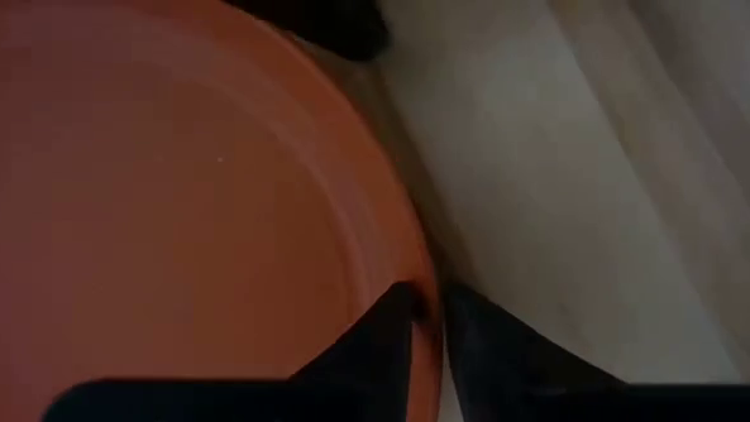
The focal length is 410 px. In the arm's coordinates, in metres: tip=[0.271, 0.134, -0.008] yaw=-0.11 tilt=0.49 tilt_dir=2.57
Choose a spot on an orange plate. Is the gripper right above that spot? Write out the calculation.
Orange plate: at (206, 233)
Going straight down, the gripper lands at: (436, 302)
Offset right in the image ≈ -0.069 m
Offset up in the image ≈ 0.016 m
Image right, in the arm's axes = (cos(yaw), sin(yaw)) = (cos(-0.11), sin(-0.11)) = (0.994, -0.110)
Image up, in the arm's axes = (-sin(yaw), cos(yaw)) = (0.110, 0.994)
Move = offset right × image right + offset up × image up = -0.069 × (0.994, -0.110) + 0.016 × (0.110, 0.994) = (-0.067, 0.023) m
New position = tip + move = (0.271, 0.134) + (-0.067, 0.023) = (0.204, 0.157) m
Length of the move = √((-0.067)² + 0.023²) = 0.071 m
Lined up (within 0.02 m)? 0.071 ≥ 0.02, so no
